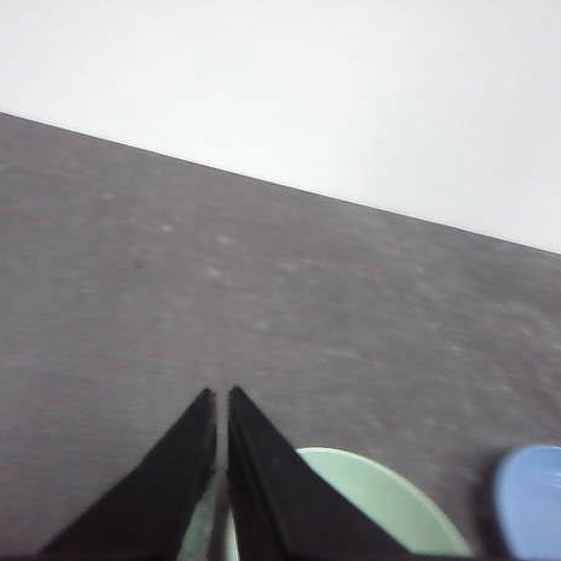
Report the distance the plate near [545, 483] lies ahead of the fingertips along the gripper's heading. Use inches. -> About 9 in along the axis.
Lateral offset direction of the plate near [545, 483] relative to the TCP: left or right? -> Confirmed: right.
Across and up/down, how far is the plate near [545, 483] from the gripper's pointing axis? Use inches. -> The gripper should go 10 in right and 9 in down.
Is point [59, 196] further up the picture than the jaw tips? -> Yes.
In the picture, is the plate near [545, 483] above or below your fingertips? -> The plate near [545, 483] appears below the fingertips in the picture.
